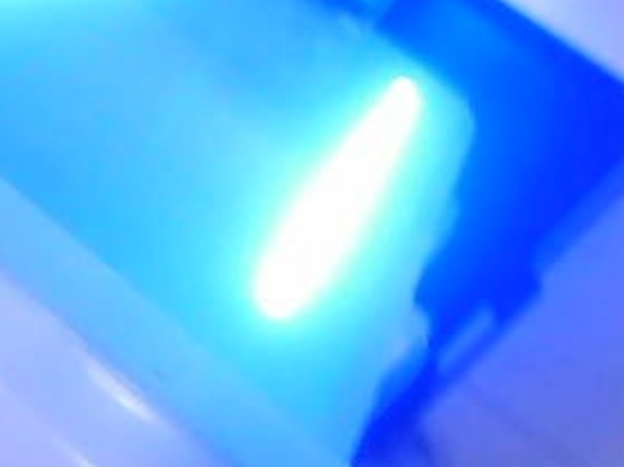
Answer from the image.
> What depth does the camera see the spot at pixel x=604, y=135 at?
81.2 cm
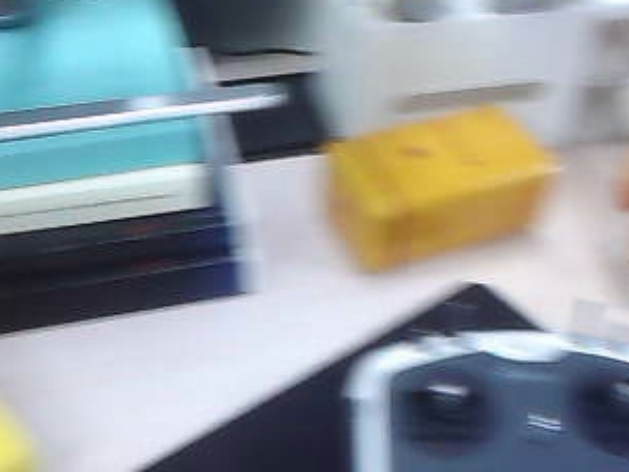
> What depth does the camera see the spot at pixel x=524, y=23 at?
63.6 cm
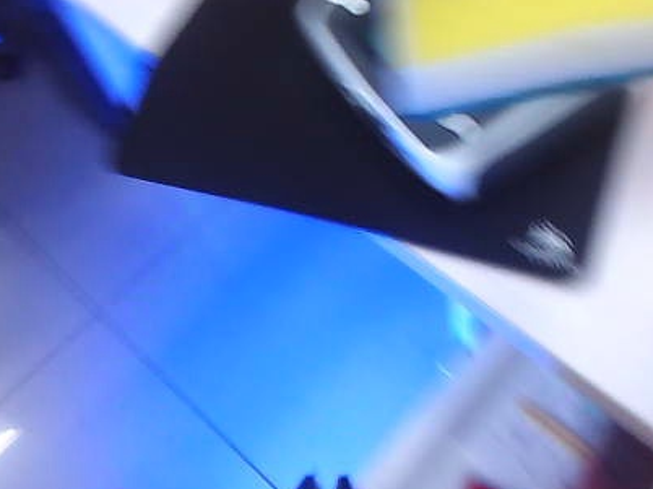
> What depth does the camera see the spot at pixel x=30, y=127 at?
151.3 cm
